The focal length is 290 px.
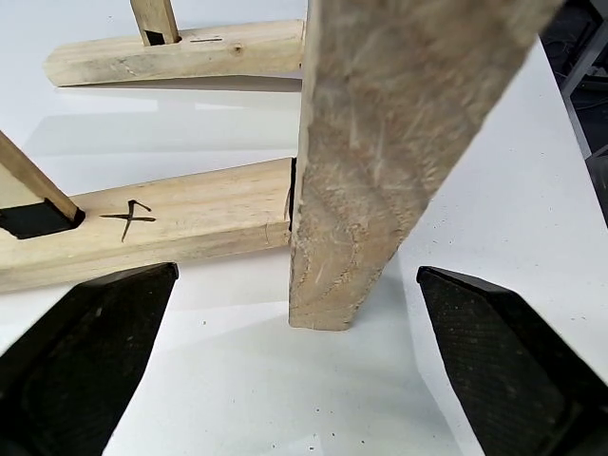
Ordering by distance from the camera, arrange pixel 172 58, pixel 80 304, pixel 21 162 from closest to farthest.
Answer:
pixel 80 304, pixel 21 162, pixel 172 58

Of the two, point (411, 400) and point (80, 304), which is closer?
point (80, 304)

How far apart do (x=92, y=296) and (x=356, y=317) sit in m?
0.092

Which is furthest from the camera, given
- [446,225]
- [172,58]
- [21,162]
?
[172,58]

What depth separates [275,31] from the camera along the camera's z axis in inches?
7.86

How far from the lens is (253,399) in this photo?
109 mm

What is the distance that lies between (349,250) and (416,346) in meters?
0.063

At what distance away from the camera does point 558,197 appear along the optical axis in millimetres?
149

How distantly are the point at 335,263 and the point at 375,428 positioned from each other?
65mm

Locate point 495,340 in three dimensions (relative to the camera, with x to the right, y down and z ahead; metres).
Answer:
(0.040, 0.019, 0.061)

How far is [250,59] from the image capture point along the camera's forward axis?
0.653ft

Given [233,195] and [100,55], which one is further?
[100,55]

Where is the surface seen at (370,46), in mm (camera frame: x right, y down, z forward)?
(9, -26, 37)

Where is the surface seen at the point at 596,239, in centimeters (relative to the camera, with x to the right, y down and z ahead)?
(13.6, -0.4, 13.4)

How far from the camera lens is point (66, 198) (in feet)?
0.361

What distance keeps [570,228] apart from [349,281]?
4.97 inches

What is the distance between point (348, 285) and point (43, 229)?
11.8 cm

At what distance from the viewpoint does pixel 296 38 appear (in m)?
0.193

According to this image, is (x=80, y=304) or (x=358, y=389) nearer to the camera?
(x=80, y=304)

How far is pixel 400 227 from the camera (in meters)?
0.067

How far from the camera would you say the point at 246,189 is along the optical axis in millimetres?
118

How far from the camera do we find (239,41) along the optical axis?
197mm

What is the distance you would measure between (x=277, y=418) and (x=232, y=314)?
4.5cm
